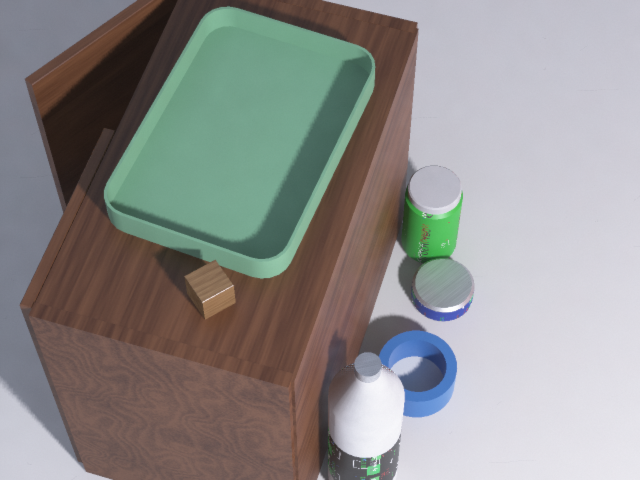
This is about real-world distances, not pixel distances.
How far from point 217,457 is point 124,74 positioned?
48.6 cm

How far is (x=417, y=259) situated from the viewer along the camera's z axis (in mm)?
2007

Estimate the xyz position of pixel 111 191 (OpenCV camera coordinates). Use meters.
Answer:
(-0.226, -0.052, 1.558)

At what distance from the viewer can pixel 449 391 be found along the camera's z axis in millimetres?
1873

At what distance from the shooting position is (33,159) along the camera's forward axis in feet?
6.933

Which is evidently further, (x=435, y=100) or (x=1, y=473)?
(x=435, y=100)

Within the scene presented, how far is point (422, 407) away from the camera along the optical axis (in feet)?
6.124

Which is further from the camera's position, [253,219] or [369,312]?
[369,312]

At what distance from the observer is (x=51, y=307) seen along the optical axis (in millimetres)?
1503

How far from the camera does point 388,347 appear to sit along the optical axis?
6.211 feet

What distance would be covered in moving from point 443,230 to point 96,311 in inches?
23.56

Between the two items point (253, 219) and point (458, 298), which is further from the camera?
point (458, 298)

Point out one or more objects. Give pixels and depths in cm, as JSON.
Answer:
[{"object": "cube", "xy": [210, 289], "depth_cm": 147.2}, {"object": "can", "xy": [442, 289], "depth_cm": 195.4}]

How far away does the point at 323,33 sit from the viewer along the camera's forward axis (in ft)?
5.566

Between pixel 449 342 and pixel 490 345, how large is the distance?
5.5cm

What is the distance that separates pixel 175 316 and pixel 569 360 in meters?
0.659

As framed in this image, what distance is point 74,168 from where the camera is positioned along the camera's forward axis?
1.833 metres

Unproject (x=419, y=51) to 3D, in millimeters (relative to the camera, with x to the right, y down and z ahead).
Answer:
(153, -290, 2216)
